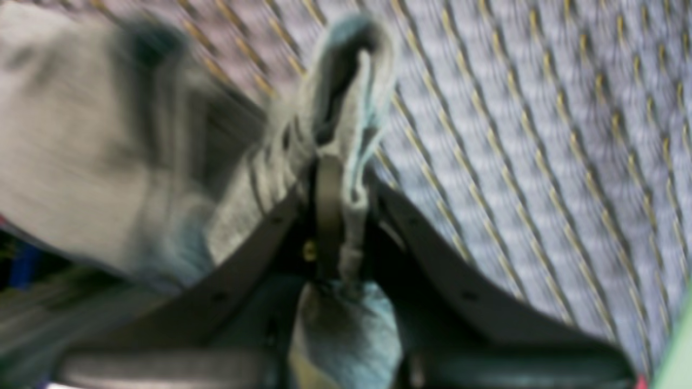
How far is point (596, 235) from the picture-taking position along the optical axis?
0.224 meters

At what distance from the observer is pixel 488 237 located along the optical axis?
23.0cm

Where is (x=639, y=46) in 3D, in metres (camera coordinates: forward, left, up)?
(0.207, -0.209, 0.106)

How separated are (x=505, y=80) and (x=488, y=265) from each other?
14.1 cm

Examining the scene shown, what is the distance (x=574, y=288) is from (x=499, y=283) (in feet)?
0.189

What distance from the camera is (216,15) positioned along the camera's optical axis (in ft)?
0.709

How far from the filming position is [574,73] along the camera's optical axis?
0.214 m

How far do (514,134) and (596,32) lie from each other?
0.089 meters

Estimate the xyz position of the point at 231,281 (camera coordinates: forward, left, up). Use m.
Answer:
(0.062, 0.024, -0.018)

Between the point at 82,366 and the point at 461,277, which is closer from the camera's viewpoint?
the point at 82,366

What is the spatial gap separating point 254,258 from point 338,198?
3.4 centimetres

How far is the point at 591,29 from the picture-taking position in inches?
8.25

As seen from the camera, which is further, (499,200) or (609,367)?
(499,200)

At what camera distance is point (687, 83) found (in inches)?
8.12

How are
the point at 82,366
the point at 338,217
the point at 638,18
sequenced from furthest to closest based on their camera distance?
the point at 638,18, the point at 338,217, the point at 82,366

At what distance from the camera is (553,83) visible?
21.6 centimetres

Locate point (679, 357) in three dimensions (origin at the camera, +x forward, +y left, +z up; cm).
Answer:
(23.1, -26.7, -13.0)

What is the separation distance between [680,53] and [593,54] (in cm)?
5.8

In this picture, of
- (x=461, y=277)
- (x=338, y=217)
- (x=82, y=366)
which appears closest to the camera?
(x=82, y=366)

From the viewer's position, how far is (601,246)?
22.4cm

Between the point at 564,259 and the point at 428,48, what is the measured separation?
7.50 inches

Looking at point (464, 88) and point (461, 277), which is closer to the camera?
point (461, 277)

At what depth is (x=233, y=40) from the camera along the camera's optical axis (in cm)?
21.7
